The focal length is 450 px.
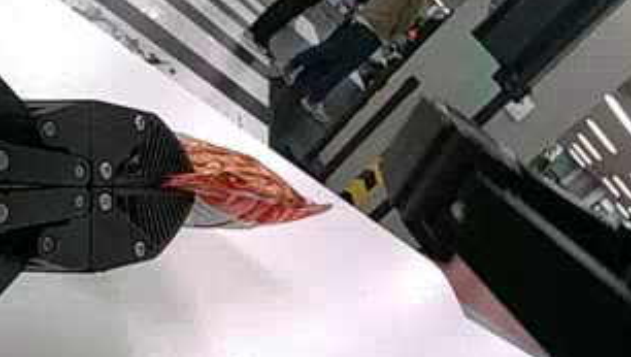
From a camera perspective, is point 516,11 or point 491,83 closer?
point 516,11

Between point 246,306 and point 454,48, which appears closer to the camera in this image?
point 246,306

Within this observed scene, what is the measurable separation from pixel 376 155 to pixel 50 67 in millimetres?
2231

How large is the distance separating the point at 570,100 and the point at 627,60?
0.334 meters

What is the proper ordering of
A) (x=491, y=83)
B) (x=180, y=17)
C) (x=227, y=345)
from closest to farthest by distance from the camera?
(x=227, y=345)
(x=491, y=83)
(x=180, y=17)

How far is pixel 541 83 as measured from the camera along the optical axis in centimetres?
232.9

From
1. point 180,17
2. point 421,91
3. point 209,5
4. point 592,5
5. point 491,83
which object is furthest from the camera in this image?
point 209,5

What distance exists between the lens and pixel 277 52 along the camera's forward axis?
183.74 inches

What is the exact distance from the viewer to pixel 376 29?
3.765 metres

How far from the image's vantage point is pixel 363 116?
3060 mm

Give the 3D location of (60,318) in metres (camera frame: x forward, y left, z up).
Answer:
(0.269, 0.151, -0.084)

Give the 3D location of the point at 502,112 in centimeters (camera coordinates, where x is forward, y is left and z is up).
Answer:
(240.3, -102.1, 36.1)

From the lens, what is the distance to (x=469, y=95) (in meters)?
2.329

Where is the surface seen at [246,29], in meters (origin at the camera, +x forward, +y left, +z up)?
(4.402, 0.667, 1.446)

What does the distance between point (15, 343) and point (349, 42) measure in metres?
3.815

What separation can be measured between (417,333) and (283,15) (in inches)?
168.40

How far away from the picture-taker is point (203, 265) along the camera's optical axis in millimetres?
390

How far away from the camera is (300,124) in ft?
11.438

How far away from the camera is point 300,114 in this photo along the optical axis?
369.6 cm

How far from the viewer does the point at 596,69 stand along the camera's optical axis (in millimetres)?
2296

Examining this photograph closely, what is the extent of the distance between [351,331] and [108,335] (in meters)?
0.265

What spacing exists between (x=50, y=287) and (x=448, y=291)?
65.9 cm

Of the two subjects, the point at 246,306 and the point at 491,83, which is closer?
the point at 246,306
